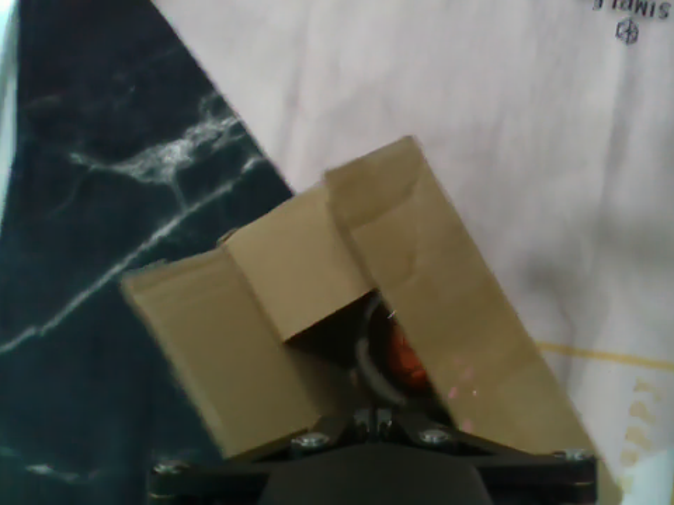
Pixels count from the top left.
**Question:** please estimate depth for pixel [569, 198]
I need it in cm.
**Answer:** 42.8 centimeters

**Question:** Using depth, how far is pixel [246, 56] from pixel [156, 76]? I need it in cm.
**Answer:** 6.6 centimeters

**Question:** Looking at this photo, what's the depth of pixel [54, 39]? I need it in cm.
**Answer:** 45.0 centimeters

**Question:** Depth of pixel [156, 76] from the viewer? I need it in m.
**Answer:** 0.462 meters

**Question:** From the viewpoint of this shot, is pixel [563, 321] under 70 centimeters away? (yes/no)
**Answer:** yes

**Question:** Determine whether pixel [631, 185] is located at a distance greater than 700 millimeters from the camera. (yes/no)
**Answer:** no

